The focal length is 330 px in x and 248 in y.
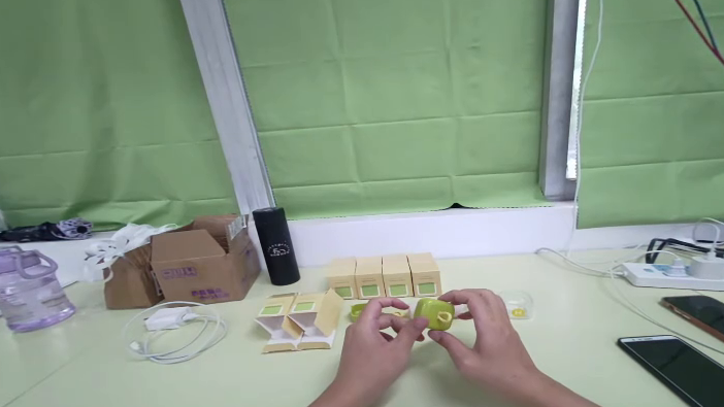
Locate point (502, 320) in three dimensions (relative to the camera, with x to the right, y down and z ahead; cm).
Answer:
(15.6, 17.1, 35.2)

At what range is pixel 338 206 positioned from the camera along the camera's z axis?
889 millimetres

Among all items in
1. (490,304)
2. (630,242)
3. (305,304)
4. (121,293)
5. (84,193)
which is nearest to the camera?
(490,304)

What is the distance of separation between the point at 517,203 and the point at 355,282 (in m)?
0.56

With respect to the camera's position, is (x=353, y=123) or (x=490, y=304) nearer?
(x=490, y=304)

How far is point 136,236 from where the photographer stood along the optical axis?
2.405 feet

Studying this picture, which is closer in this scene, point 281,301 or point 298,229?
point 281,301

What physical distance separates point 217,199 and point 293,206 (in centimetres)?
21.6

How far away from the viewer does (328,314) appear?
530 millimetres

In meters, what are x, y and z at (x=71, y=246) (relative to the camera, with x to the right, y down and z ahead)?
(-0.728, 0.144, 0.853)

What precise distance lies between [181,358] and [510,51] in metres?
0.99

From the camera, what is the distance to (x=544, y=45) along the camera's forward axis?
728 millimetres

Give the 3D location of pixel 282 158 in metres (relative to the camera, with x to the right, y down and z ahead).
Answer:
(-0.201, -0.153, 0.859)

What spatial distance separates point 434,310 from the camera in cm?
37.9

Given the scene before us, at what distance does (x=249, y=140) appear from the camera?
0.82 m

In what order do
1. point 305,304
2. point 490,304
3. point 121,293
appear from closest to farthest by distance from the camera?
1. point 490,304
2. point 305,304
3. point 121,293

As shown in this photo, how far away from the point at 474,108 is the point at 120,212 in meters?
1.04

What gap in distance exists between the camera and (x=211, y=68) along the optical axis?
0.77m

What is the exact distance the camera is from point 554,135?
77.8 cm

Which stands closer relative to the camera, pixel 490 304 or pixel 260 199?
pixel 490 304

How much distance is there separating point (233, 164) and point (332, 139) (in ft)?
0.84

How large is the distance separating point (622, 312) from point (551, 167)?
468 millimetres

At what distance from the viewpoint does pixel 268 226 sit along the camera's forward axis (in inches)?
27.40
